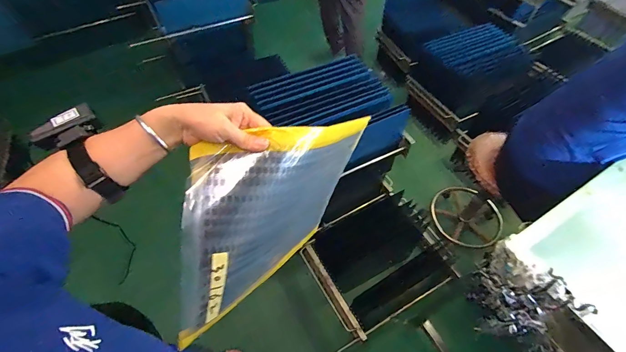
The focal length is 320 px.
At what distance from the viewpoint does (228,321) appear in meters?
1.253

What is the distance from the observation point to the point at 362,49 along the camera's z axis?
2340 mm

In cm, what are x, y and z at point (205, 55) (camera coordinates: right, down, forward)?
(-58.1, -65.5, 172.9)

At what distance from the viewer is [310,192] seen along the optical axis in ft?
1.783

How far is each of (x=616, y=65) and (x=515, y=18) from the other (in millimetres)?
1460

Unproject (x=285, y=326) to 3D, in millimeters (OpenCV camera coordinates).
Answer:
(-107, 589, 1243)

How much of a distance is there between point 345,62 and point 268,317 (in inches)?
40.01

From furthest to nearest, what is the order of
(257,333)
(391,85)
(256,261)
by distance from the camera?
(391,85) → (257,333) → (256,261)

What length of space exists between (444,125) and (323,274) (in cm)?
115.3

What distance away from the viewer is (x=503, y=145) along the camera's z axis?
1.127m

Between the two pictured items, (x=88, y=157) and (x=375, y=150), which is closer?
(x=88, y=157)

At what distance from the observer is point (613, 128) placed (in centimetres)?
79.0

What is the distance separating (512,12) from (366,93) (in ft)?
5.432

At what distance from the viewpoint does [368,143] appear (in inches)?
42.84

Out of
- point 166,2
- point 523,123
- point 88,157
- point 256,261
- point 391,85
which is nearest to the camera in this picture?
point 88,157

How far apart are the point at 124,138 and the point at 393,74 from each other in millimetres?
2059

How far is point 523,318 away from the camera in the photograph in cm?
61.5

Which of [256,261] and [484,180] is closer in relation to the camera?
[256,261]

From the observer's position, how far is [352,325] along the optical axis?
1069 mm

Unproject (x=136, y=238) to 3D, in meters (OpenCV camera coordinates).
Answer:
(-0.425, 0.152, 0.768)

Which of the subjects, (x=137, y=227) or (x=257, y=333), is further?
(x=257, y=333)

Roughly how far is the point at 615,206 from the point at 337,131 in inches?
29.09

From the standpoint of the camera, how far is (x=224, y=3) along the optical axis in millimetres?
1571
